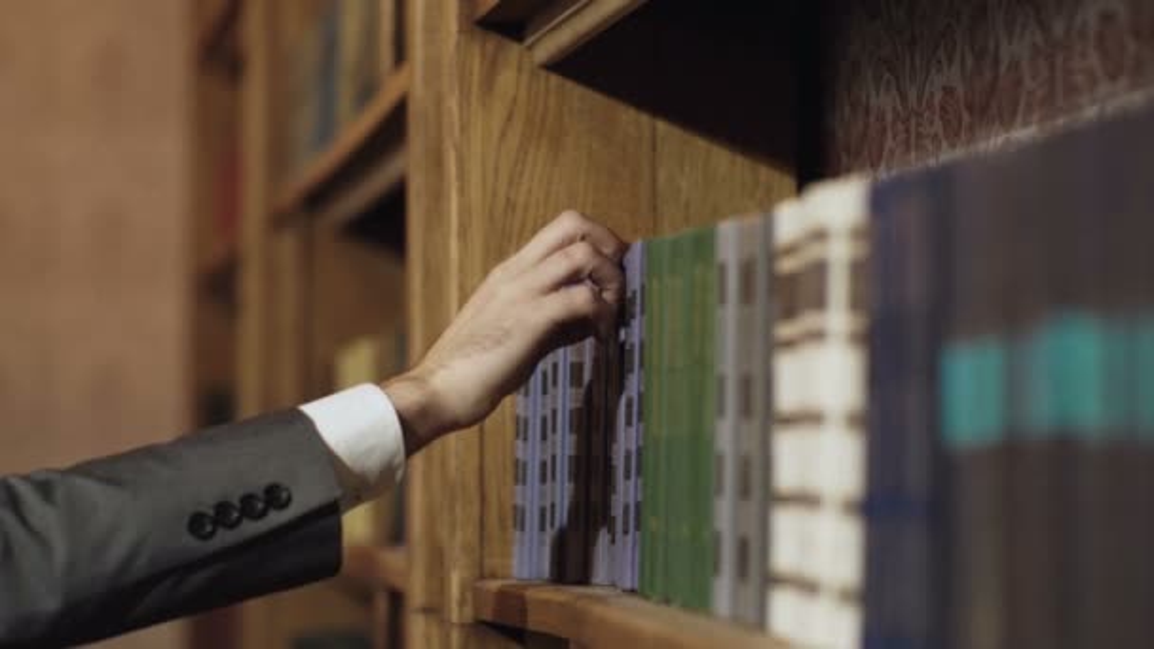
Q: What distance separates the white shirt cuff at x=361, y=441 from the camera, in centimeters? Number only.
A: 156.7
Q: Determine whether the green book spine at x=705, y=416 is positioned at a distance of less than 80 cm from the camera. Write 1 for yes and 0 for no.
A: 0
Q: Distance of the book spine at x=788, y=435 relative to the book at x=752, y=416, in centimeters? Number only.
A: 4.9
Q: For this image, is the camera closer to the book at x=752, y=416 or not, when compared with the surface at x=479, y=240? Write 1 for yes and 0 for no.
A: 1
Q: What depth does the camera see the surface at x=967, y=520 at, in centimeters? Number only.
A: 113.8
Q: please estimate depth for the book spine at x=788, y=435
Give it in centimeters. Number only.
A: 128.1
